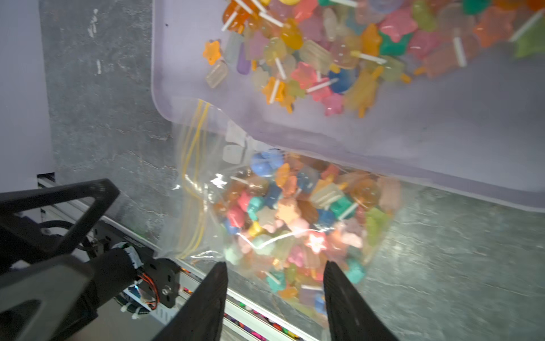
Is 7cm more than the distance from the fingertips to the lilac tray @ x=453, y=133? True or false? false
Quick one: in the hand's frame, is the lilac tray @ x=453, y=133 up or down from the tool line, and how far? 4.5cm up
